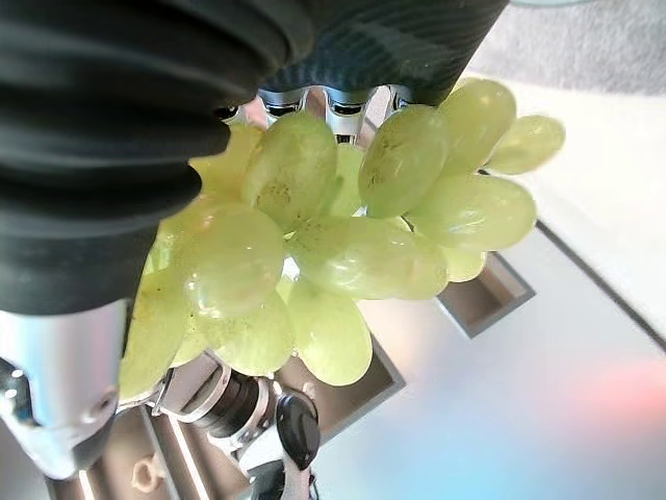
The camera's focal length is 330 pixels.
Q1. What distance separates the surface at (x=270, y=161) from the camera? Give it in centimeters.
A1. Roughly 9 cm.

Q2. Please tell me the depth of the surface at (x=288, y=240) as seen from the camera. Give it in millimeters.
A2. Roughly 101 mm from the viewpoint.

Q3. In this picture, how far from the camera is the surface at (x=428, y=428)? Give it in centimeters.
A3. Looks like 102 cm.

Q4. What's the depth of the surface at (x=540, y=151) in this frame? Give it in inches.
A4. About 5 in from the camera.

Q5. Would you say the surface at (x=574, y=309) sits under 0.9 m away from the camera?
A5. No.

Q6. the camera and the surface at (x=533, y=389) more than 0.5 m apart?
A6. Yes.

